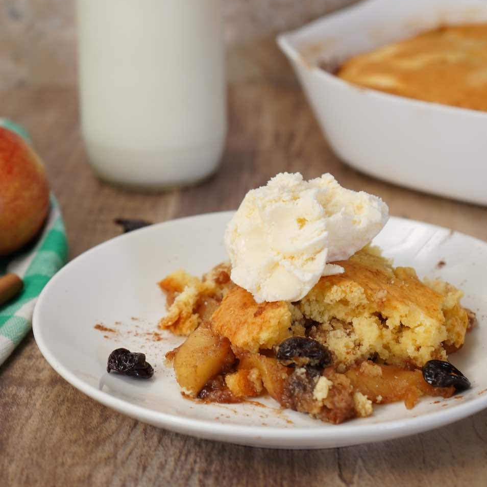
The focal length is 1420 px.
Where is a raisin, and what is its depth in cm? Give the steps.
Position in the image: (302, 352)
Edge pixels: (274, 348), (331, 356)
Size in pixels = sqrt((331 - 274)**2 + (356 - 348)**2) = 58 px
Actual size ~ 2.1 cm
Distance = focal length * actual size / size in pixels = 1420 * 2.1 / 58 = 51.4 cm
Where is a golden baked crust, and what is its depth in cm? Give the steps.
Position in the image: (331, 319)
Edge pixels: (168, 355), (466, 333)
Size in pixels = sqrt((466 - 168)**2 + (355 - 333)**2) = 299 px
Actual size ~ 11.3 cm
Distance = focal length * actual size / size in pixels = 1420 * 11.3 / 299 = 53.7 cm
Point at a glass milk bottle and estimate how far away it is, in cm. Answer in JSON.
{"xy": [150, 26], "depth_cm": 72.5}
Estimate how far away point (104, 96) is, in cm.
74.4
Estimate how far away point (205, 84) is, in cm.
75.4
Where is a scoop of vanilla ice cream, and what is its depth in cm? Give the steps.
Position in the image: (298, 234)
Edge pixels: (233, 265), (378, 197)
Size in pixels = sqrt((378 - 233)**2 + (265 - 197)**2) = 160 px
Actual size ~ 6.1 cm
Distance = focal length * actual size / size in pixels = 1420 * 6.1 / 160 = 54.1 cm
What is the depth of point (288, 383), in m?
0.520
